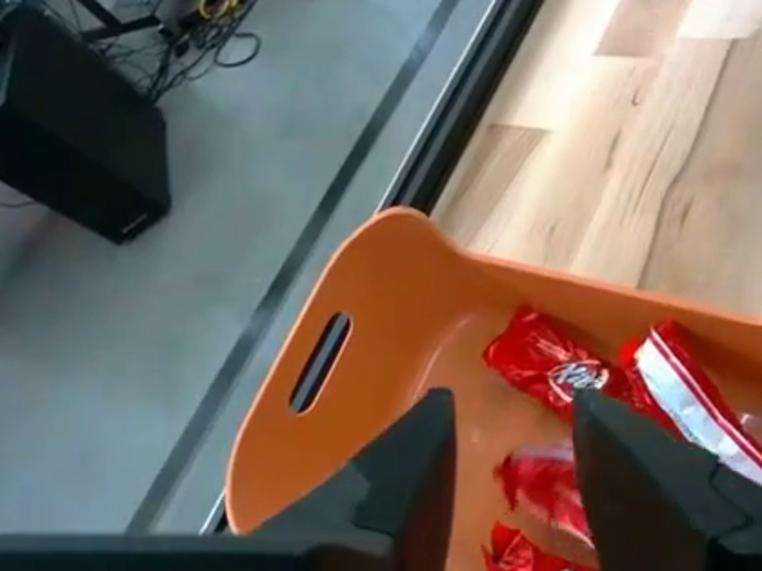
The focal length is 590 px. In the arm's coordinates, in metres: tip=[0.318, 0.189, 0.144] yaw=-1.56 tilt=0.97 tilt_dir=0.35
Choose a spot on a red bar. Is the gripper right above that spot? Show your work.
Red bar: pixel (551, 366)
Spot straight below the gripper: (657, 537)
Offset right in the image ≈ -0.027 m
Offset up in the image ≈ 0.066 m
Image right, in the arm's axes = (cos(yaw), sin(yaw)) = (cos(-1.56), sin(-1.56)) = (0.011, -1.000)
Image up, in the arm's axes = (-sin(yaw), cos(yaw)) = (1.000, 0.011)
Move = offset right * image right + offset up * image up = -0.027 * (0.011, -1.000) + 0.066 * (1.000, 0.011) = (0.066, 0.028) m
Target = tip + move = (0.318, 0.189) + (0.066, 0.028) = (0.384, 0.217) m
Distance to move = sqrt(0.066^2 + 0.028^2) = 0.072 m
Lined up (within 0.02 m)? 0.072 >= 0.02, so no
